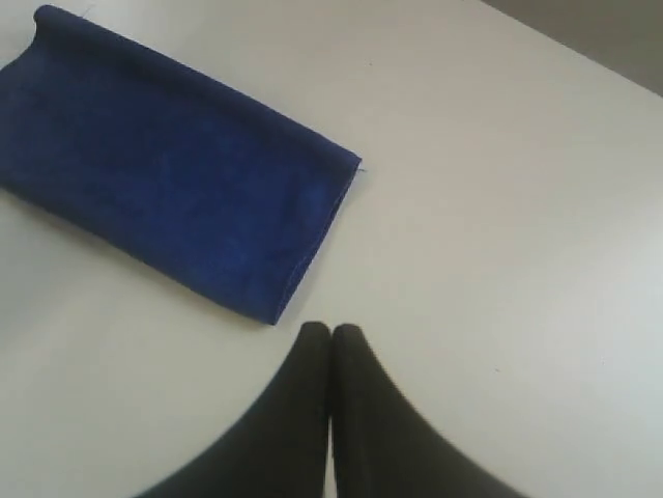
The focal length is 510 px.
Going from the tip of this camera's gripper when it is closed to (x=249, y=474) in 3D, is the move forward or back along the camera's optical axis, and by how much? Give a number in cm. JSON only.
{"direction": "back", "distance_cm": 5.8}

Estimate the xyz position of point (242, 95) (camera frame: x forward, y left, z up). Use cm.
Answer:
(43.7, 7.5, 11.4)

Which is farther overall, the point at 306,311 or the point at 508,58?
the point at 508,58

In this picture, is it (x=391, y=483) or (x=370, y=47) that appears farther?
(x=370, y=47)

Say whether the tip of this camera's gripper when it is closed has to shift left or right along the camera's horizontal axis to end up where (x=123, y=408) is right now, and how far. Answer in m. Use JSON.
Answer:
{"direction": "left", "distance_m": 0.134}

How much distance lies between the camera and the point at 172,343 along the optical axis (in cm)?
36.0

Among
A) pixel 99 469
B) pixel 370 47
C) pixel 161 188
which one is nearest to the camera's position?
pixel 99 469

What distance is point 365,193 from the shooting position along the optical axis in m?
0.441

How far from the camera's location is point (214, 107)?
17.13 inches

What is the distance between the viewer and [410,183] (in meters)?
0.454

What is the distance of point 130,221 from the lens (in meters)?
0.383

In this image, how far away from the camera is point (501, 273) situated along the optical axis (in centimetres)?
42.7

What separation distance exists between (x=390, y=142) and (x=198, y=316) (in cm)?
23.0

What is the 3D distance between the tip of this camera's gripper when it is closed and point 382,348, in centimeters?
27.1

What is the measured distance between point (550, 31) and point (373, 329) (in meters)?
0.443

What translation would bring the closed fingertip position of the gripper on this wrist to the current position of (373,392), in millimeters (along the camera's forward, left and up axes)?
(-34, -8, 5)

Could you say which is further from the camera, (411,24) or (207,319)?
(411,24)

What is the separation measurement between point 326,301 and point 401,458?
0.325m

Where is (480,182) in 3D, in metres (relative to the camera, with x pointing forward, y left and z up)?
(0.467, -0.137, 0.043)

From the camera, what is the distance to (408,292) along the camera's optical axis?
1.332 ft

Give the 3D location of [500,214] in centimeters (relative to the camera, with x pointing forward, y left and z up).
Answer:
(45.4, -15.1, 1.3)

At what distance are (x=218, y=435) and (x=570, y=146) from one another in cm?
41.1

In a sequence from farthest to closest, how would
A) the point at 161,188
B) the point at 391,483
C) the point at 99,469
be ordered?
the point at 161,188 > the point at 99,469 > the point at 391,483

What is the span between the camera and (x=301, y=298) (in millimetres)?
390

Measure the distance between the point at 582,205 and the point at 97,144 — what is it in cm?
42.4

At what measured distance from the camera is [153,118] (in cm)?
42.6

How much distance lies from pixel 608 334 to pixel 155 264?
361 mm
